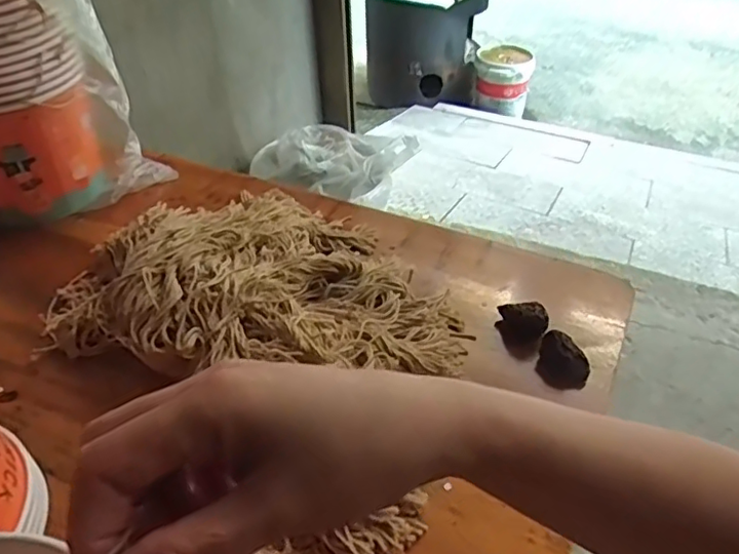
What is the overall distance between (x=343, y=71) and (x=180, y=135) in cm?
55.6

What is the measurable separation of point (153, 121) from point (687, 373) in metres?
1.222

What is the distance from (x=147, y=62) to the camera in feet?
3.534

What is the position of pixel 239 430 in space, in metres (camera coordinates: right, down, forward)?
(-0.040, 0.048, 0.193)

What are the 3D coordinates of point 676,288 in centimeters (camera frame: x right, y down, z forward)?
(80.2, 3.1, 155.0)

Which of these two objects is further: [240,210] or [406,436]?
[240,210]

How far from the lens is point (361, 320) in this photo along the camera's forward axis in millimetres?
474

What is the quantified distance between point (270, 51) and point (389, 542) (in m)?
1.225

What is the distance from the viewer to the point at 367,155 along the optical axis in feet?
4.396

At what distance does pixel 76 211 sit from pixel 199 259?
25.3cm

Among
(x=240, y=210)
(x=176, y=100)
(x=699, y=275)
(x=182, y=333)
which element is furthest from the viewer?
(x=699, y=275)

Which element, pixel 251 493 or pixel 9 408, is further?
pixel 9 408

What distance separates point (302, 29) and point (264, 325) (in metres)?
1.194

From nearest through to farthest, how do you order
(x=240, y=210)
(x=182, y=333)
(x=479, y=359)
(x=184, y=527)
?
(x=184, y=527), (x=182, y=333), (x=479, y=359), (x=240, y=210)

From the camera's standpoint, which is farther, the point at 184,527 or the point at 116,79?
the point at 116,79

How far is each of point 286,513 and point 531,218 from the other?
195.3cm

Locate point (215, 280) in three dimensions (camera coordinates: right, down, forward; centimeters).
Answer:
(-11.5, 0.3, 46.8)

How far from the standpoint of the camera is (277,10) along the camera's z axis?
54.19 inches

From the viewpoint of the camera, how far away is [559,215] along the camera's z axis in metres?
2.063

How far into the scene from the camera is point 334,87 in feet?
5.223

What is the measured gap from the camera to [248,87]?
1.344 metres

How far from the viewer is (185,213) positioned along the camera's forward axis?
566 mm

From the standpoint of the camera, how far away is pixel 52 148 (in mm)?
611
